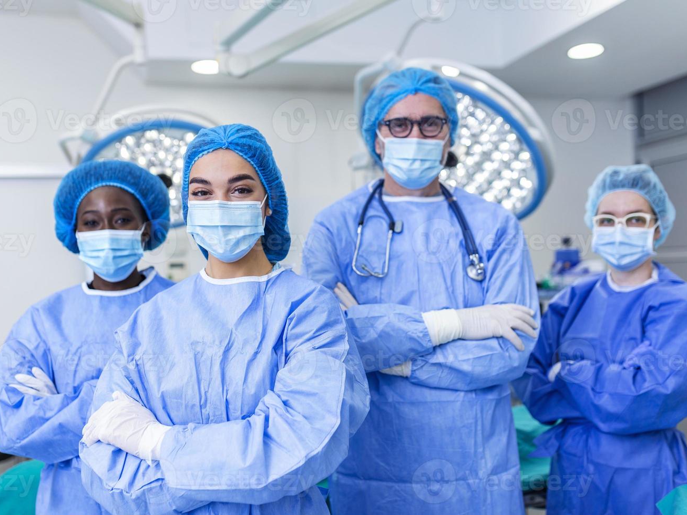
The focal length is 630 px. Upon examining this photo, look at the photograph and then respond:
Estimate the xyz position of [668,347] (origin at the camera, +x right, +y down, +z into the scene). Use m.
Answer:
(0.88, 0.24, 1.71)

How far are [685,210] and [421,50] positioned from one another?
6.17ft

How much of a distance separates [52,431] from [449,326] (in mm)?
898

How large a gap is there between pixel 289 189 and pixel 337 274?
207 centimetres

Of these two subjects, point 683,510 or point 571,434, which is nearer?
point 683,510

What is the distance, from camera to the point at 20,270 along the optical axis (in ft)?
10.7

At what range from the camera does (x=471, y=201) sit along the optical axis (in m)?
1.66

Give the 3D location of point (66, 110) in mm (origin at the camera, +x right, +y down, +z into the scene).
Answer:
(-1481, -785, 3330)

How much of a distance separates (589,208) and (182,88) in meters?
2.33

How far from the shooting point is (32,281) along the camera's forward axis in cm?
328

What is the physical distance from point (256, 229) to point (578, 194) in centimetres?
334

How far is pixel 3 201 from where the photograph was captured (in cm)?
324

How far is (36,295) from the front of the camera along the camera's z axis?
129 inches

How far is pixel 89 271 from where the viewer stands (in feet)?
10.3

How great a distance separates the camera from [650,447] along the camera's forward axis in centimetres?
175

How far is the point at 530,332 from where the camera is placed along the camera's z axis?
4.83 feet

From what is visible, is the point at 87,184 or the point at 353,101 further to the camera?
the point at 353,101

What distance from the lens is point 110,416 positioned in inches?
40.2

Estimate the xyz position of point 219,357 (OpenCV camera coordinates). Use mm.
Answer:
(-214, 174, 1085)

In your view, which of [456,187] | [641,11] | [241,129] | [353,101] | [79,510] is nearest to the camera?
[241,129]

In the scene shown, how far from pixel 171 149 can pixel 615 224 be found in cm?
154

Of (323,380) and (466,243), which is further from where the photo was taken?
(466,243)

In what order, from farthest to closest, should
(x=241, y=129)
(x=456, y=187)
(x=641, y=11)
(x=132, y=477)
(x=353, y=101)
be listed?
(x=353, y=101) > (x=641, y=11) > (x=456, y=187) > (x=241, y=129) > (x=132, y=477)
